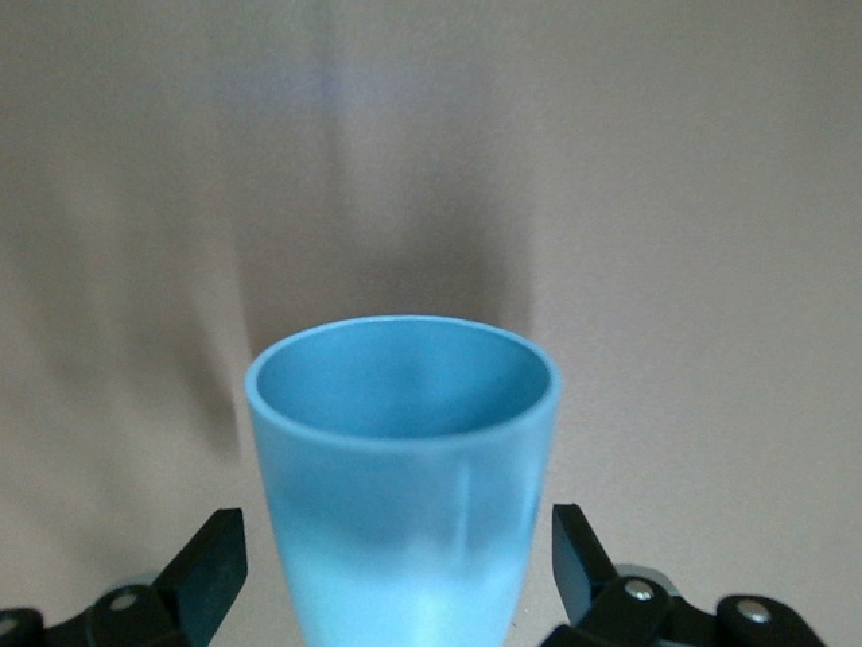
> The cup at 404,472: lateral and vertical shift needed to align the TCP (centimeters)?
right: 0.4 centimeters, then up: 3.5 centimeters
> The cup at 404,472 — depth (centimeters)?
10.9 centimeters
